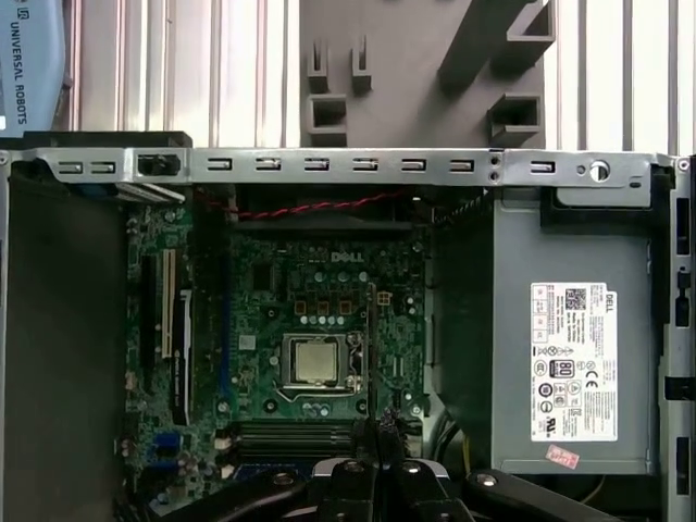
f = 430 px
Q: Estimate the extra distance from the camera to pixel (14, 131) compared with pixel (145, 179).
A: 133 millimeters.
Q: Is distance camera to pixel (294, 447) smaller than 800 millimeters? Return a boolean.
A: True
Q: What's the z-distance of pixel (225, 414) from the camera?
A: 349 millimeters.
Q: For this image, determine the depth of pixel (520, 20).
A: 359 millimeters.
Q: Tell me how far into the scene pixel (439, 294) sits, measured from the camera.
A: 338 millimeters.
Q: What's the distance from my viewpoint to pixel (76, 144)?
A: 220 millimeters.
